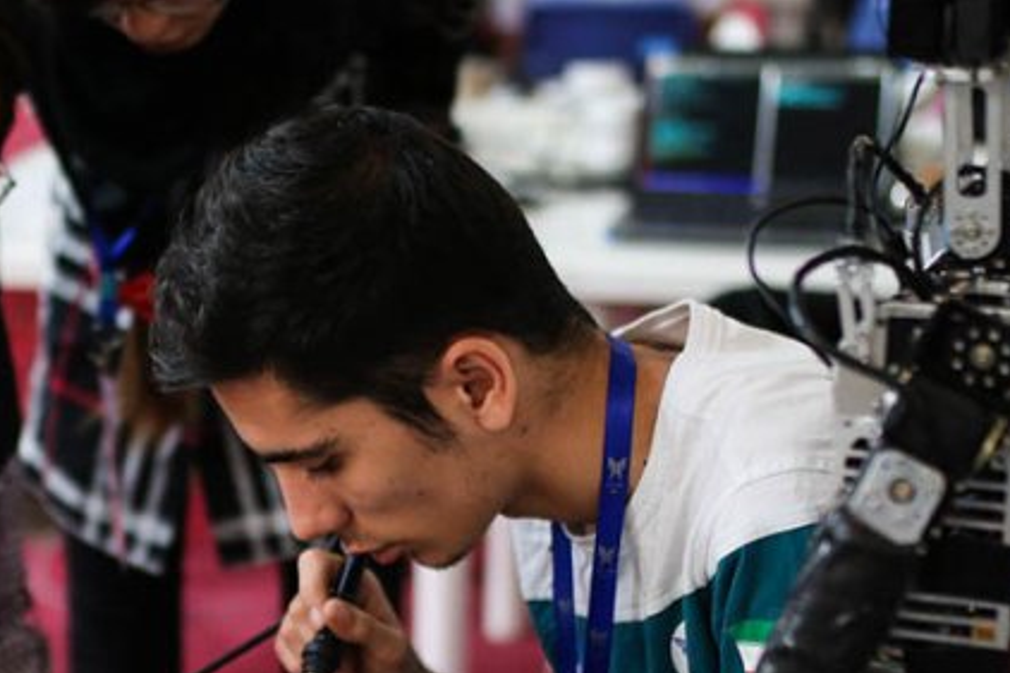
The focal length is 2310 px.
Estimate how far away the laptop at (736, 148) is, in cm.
304.5
